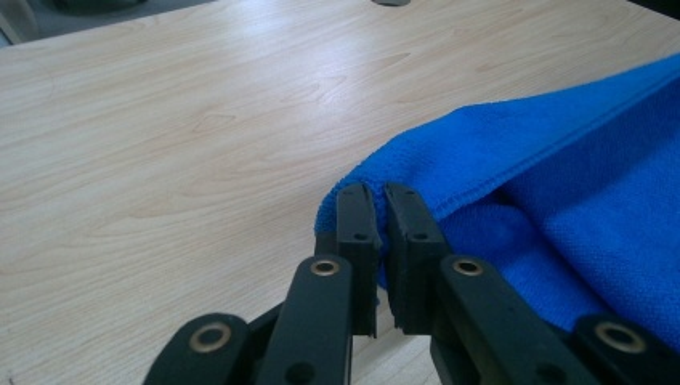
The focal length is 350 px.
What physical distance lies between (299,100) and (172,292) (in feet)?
0.540

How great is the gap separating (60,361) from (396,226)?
0.541 feet

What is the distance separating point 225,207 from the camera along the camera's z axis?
20.5 cm

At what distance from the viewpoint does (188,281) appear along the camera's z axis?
176 millimetres

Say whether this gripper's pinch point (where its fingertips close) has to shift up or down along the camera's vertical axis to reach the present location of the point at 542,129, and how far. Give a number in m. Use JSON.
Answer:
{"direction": "up", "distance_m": 0.037}

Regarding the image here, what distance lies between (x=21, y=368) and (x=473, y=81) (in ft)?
1.110

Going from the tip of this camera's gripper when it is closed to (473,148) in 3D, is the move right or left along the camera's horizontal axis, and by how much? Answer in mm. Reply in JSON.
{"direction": "right", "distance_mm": 47}

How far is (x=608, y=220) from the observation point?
177mm

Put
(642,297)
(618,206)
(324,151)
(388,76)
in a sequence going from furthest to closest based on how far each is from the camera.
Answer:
(388,76), (324,151), (618,206), (642,297)

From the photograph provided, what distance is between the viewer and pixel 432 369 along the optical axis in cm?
15.6

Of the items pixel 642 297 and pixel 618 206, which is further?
pixel 618 206

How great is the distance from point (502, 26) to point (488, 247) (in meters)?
0.286

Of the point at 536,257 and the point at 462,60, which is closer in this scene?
the point at 536,257

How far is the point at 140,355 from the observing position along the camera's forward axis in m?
0.154

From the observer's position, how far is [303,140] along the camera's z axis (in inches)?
9.58

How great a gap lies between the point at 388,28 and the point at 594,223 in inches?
10.34

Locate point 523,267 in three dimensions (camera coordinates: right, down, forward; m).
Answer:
(0.096, 0.039, 0.182)

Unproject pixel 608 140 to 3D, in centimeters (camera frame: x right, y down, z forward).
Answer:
(15.3, -3.0, 19.7)

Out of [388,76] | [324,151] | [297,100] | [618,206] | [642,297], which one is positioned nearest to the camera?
[642,297]

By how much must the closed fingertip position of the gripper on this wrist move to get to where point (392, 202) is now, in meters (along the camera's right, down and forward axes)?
(0.005, -0.005, -0.017)

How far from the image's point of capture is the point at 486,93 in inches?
11.32

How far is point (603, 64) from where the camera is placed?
324mm

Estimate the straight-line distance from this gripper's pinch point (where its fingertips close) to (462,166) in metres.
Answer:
0.047

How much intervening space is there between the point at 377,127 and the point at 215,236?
0.445ft

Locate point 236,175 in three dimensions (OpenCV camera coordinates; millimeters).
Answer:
(-66, -11, 221)

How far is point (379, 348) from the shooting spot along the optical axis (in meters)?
0.161

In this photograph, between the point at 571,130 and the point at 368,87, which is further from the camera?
the point at 368,87
